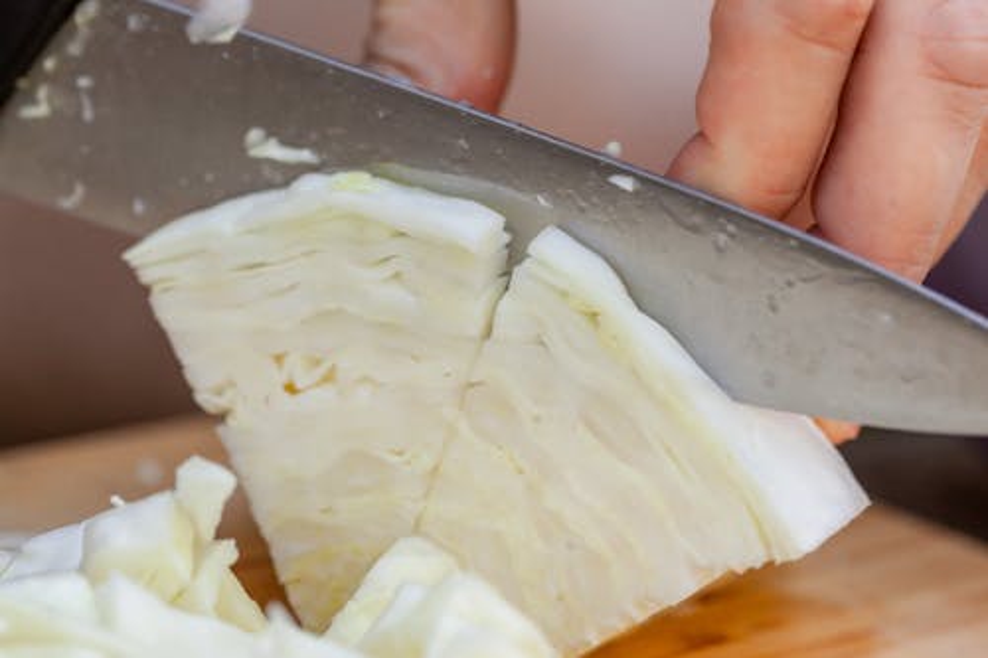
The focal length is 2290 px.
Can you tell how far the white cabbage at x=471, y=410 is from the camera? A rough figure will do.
about 327 millimeters
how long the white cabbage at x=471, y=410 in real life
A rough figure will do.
about 105 millimeters
